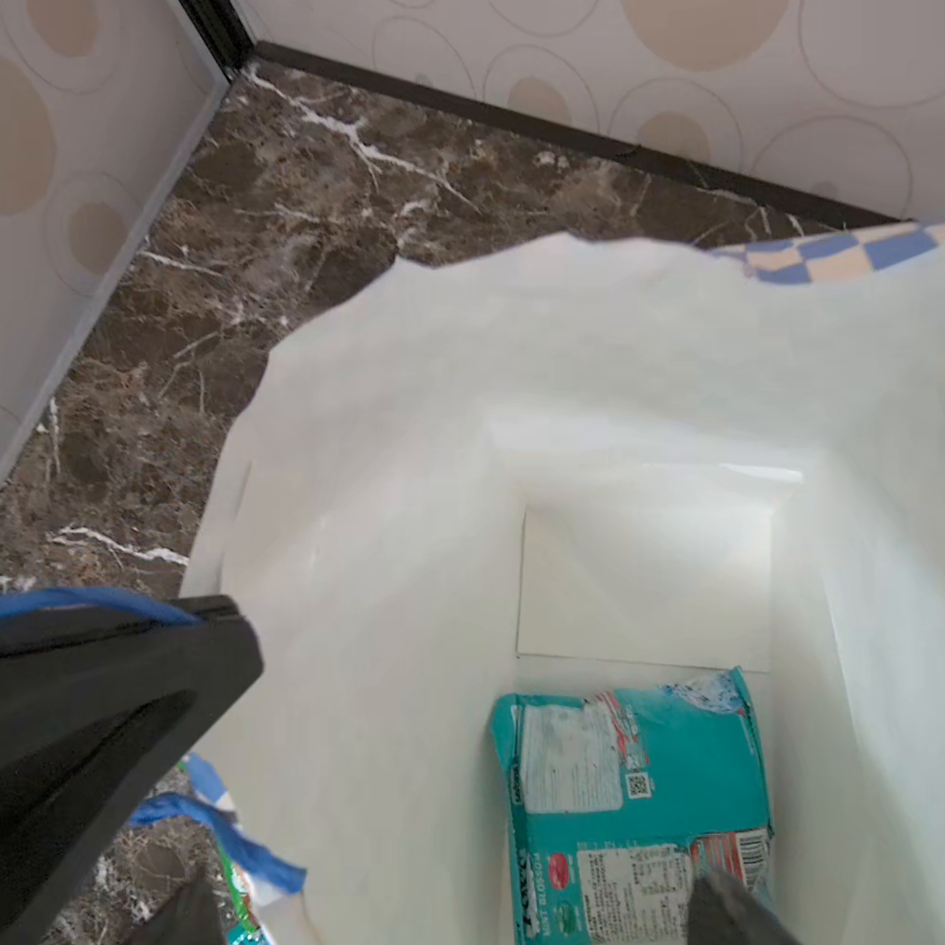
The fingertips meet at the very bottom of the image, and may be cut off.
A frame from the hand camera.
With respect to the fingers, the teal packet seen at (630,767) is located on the right.
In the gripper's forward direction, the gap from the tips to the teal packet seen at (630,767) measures 0.20 m.
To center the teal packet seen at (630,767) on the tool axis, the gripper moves 0.10 m right and 0.17 m down.
